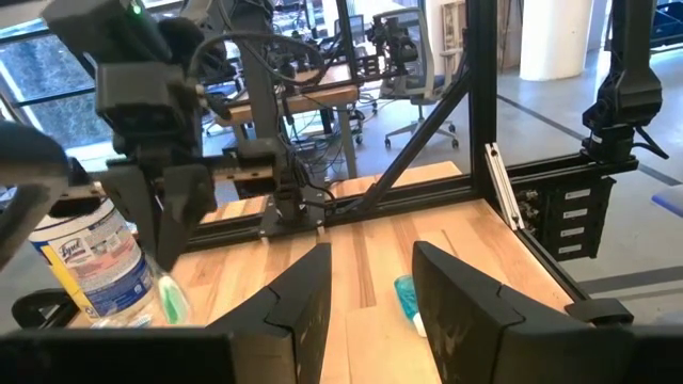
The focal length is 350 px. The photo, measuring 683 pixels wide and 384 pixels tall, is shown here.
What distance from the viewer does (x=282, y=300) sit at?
0.067 meters

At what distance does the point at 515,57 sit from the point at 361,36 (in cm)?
339.7

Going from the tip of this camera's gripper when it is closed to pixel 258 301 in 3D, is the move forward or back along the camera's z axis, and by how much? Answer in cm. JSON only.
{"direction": "back", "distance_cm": 4.3}

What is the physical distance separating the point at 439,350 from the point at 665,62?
5.236 metres

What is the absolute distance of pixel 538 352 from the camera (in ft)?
0.162

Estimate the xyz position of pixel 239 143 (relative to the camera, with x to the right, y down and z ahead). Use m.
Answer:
(-0.082, -0.041, 0.273)

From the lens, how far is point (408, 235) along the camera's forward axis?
586 millimetres

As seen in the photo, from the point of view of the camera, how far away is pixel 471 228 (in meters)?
0.568

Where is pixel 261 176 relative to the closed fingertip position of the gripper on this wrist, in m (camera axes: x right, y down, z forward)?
(-0.079, -0.035, 0.181)

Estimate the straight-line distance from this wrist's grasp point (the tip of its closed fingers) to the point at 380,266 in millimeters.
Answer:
432

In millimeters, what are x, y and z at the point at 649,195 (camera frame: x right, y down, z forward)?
(1710, 3, 1910)

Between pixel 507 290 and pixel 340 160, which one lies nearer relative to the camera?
pixel 507 290

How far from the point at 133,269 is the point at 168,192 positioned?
36.2 centimetres

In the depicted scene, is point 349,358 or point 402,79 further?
point 402,79

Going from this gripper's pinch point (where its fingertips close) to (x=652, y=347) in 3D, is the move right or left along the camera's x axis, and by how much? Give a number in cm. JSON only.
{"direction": "right", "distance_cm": 2.2}

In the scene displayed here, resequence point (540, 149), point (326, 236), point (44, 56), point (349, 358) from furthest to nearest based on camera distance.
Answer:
point (44, 56)
point (540, 149)
point (326, 236)
point (349, 358)

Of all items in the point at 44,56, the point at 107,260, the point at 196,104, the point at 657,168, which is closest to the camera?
the point at 196,104

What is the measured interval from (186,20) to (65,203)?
18.6 cm

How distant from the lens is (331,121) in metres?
3.253

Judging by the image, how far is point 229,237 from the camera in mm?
660

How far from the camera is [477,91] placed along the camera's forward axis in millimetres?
551

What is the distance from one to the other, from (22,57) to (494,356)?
5.886m

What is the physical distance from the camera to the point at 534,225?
67.6 centimetres

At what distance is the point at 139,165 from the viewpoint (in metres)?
0.257

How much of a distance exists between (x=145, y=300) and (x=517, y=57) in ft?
16.841

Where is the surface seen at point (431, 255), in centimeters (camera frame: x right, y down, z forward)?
(2.4, 1.6, 9.3)

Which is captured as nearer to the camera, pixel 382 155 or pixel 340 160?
pixel 340 160
